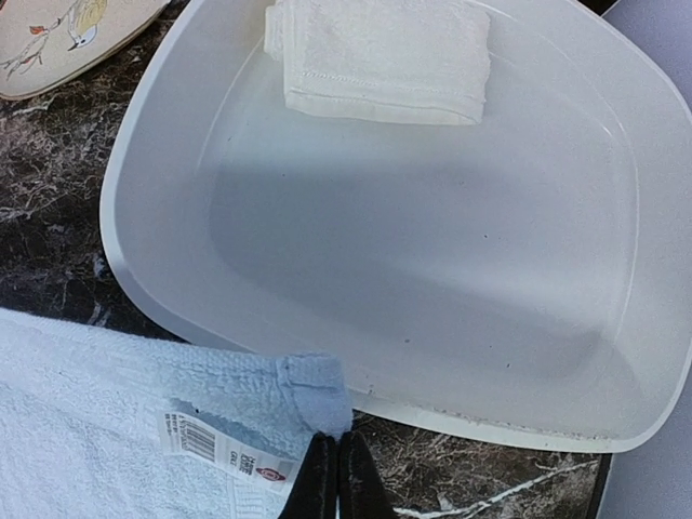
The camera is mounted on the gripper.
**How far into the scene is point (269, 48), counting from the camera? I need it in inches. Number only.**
7.7

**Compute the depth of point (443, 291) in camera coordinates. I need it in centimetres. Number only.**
22.5

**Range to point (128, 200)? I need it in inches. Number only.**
5.6

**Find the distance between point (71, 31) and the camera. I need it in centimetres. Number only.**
20.9

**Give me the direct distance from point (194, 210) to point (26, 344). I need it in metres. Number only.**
0.131

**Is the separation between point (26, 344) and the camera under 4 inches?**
No.

